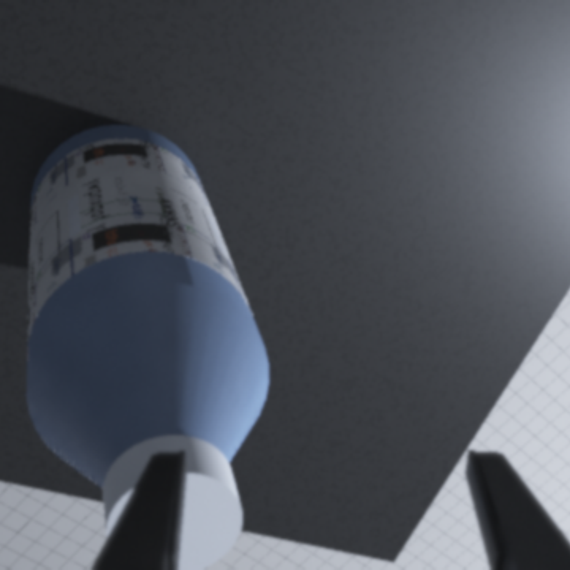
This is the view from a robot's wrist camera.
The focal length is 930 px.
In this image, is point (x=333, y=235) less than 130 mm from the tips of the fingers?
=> no
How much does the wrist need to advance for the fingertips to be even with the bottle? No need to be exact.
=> 76 mm
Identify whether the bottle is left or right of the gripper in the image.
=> left
